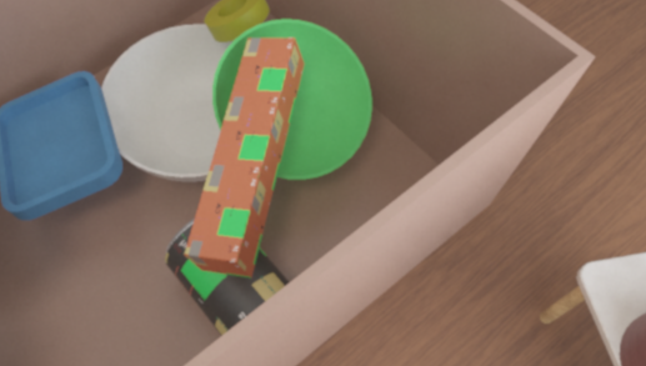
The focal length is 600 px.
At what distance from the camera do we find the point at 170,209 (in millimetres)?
586

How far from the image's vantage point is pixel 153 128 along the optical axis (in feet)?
2.042

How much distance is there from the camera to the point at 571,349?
0.553 m

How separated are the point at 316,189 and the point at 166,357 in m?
0.219

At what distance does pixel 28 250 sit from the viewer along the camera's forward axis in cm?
55.4

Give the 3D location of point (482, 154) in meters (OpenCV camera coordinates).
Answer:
(0.101, -0.018, 0.404)

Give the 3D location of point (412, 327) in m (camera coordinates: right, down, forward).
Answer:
(0.079, 0.131, 0.551)

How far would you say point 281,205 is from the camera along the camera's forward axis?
0.597 meters

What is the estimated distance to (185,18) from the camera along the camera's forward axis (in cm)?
70.4

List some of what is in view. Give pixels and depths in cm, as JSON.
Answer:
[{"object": "box", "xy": [246, 159], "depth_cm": 46.6}, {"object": "tray", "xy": [55, 146], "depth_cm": 54.1}]

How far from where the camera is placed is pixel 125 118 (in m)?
0.601

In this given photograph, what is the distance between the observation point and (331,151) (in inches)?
22.01
